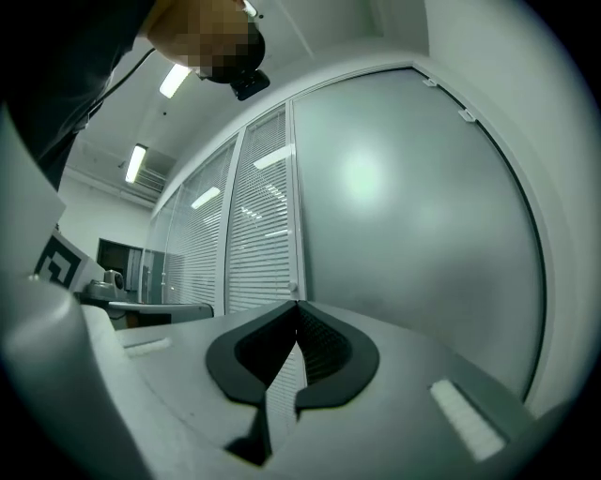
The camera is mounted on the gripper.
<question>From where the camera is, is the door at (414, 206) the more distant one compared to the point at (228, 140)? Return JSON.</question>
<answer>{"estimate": false}</answer>
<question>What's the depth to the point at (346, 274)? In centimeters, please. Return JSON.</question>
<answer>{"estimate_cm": 38.8}</answer>
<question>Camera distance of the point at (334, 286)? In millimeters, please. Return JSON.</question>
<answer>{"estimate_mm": 396}</answer>
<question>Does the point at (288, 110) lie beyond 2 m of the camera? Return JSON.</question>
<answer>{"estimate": false}</answer>
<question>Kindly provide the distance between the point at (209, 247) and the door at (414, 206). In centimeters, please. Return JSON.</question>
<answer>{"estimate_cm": 94.6}</answer>
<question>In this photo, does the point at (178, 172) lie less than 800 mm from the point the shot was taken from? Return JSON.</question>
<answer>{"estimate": false}</answer>
